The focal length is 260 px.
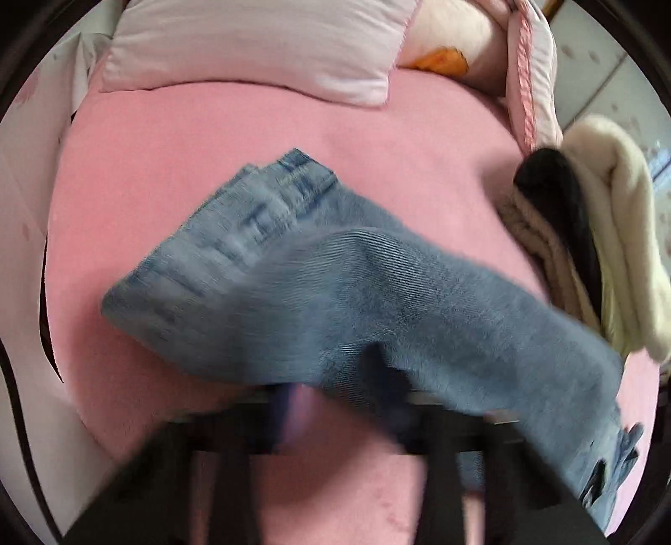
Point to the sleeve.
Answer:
(336, 285)

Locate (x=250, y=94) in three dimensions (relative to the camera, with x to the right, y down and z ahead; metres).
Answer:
(-0.076, -0.174, 0.181)

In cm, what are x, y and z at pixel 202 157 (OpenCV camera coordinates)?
(-9.0, -8.8, 14.6)

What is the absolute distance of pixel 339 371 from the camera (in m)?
0.115

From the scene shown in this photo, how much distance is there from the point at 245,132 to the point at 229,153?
26 mm

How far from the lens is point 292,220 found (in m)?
0.139

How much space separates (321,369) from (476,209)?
0.189 meters

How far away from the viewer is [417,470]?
4.15 inches

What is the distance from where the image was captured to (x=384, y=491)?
98mm

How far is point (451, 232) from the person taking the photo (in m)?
0.176

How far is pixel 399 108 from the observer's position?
23.2 centimetres

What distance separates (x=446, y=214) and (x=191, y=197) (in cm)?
18.1

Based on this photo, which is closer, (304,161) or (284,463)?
(284,463)

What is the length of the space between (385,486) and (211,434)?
92 mm

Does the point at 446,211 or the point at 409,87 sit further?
the point at 409,87

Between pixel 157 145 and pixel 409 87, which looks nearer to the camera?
pixel 157 145

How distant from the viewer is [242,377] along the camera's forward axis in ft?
0.330

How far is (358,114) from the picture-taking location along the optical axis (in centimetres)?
20.5
